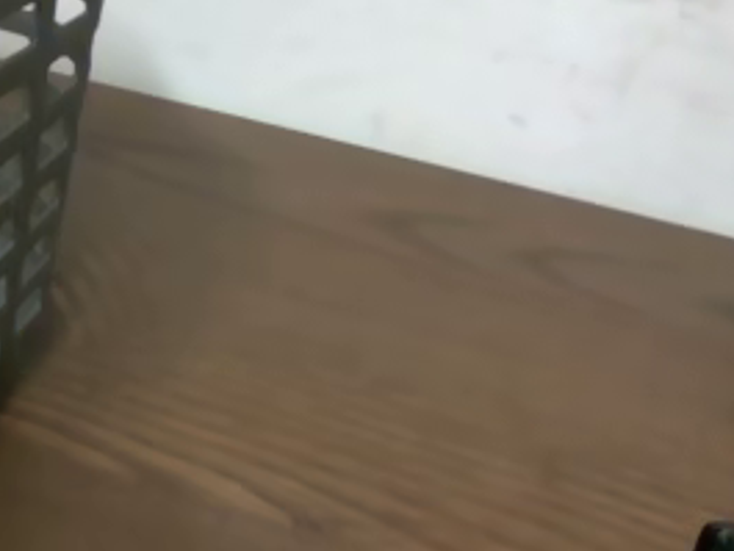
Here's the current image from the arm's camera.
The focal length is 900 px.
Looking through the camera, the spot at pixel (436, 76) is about 60.2 cm away.
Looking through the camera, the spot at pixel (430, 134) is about 62.2 cm away.
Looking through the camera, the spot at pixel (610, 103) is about 59.6 cm away.
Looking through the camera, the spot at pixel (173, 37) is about 61.2 cm away.
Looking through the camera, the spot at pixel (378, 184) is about 58.1 cm away.
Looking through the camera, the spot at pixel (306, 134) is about 62.9 cm away.
